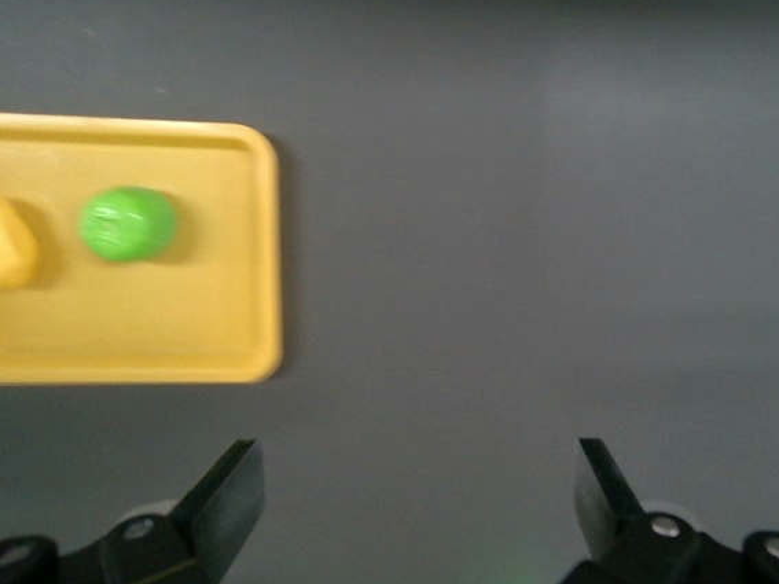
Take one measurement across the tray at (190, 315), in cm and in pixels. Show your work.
True size ≈ 26.6 cm
Opposite edges: (140, 120), (140, 382)
Apparent size = 382 - 120 = 262 px
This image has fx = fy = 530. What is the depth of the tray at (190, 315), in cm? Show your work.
Distance from the camera = focal length · true size / apparent size = 530 · 26.6 / 262 = 53.8 cm
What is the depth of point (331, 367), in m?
0.59
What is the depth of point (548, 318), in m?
0.61
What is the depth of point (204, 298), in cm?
56.2
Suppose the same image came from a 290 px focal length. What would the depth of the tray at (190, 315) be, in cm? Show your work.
Distance from the camera = focal length · true size / apparent size = 290 · 26.6 / 262 = 29.4 cm
